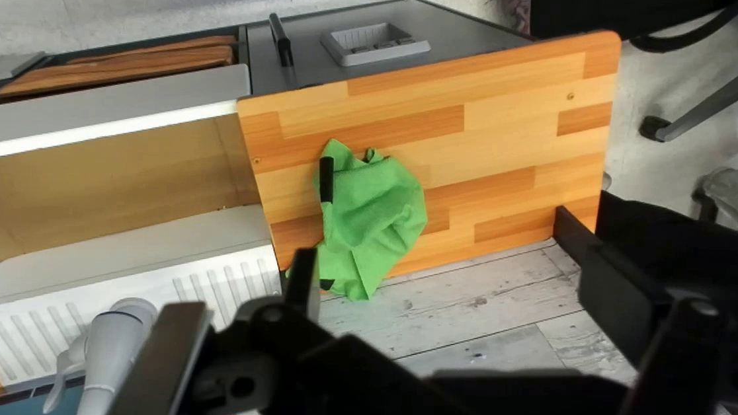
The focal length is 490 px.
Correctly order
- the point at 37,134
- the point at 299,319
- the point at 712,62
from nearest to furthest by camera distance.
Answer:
the point at 299,319 → the point at 37,134 → the point at 712,62

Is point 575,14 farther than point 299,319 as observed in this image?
Yes

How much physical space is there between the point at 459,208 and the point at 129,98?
1.235 feet

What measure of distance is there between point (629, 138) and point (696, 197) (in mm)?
335

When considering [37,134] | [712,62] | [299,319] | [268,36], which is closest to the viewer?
[299,319]

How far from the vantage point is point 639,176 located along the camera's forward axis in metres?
1.280

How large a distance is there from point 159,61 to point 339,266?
41.9 centimetres

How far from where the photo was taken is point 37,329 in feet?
1.788

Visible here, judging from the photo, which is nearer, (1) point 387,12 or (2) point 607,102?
(2) point 607,102

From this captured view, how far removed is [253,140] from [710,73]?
1193 millimetres

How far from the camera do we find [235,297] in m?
0.571

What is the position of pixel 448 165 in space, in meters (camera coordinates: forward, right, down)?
(0.512, 0.084, -0.044)

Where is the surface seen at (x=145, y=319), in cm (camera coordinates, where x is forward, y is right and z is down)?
(52.3, -24.0, 12.1)

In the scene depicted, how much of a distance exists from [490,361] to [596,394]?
383mm

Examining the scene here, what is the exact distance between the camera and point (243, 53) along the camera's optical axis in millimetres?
665

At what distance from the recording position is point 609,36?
473 millimetres

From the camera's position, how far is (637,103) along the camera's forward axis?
116.9cm

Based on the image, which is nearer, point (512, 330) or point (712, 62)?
point (512, 330)

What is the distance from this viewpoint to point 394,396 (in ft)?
0.252

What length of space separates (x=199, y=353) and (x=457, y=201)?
0.459m

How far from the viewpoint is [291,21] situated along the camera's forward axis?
867 millimetres

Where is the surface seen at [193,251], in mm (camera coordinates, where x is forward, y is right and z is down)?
(554, -200, 50)

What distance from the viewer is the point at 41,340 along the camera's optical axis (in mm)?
552
